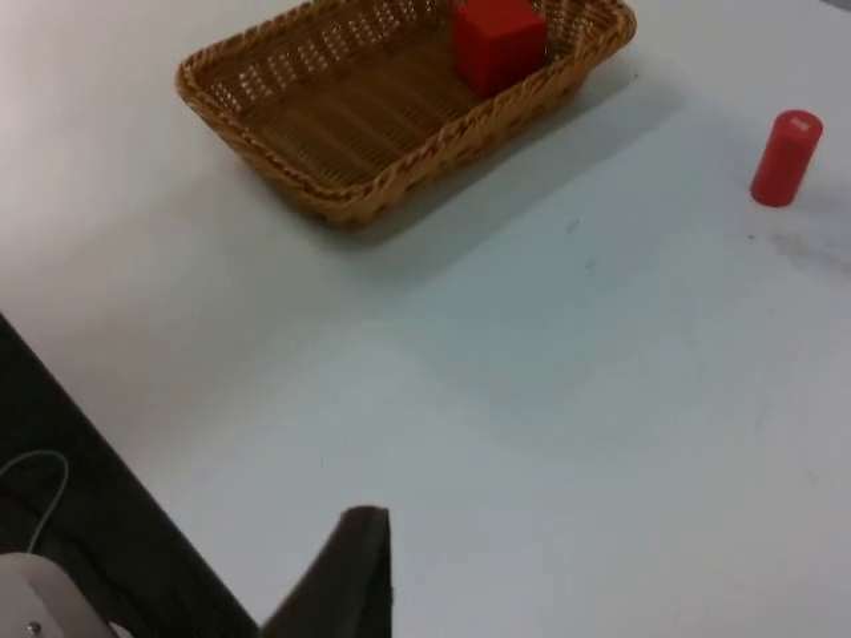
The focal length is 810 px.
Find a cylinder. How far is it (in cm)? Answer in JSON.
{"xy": [785, 158], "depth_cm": 51.7}
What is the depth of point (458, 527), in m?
0.415
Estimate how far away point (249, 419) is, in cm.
45.9
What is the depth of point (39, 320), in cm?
51.1
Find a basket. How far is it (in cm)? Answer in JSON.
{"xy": [347, 120], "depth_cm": 59.8}
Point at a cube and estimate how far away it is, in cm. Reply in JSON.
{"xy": [499, 44], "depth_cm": 56.9}
